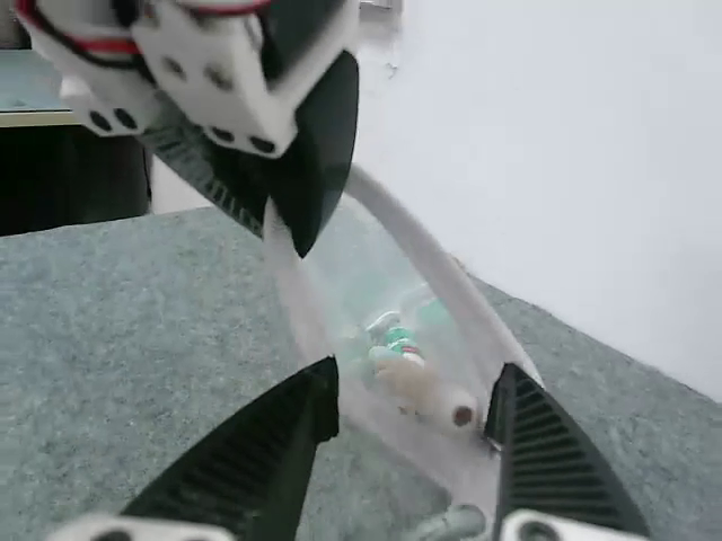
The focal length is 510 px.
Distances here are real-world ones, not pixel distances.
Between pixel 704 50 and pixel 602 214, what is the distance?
0.128 meters

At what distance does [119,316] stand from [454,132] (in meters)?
0.328

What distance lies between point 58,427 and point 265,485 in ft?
0.821

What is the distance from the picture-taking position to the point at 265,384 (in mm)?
321

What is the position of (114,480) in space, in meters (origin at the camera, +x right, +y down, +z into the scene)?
(-0.128, 0.104, 0.254)

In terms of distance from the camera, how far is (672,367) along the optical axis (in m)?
0.386

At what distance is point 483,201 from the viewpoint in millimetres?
478

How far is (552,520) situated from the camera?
0.073 m

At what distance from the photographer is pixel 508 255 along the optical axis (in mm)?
474

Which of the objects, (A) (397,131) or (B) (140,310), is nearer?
(B) (140,310)

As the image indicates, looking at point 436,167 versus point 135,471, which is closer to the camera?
point 135,471

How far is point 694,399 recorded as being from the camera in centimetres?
34.6

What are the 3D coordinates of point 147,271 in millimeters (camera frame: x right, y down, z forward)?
(-189, 0, 428)

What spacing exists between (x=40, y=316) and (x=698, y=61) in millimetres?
481

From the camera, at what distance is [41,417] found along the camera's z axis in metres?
0.281

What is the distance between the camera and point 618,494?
0.081 meters

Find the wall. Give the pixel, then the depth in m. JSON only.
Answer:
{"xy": [564, 136], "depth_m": 0.408}

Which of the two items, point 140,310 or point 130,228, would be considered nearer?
point 140,310
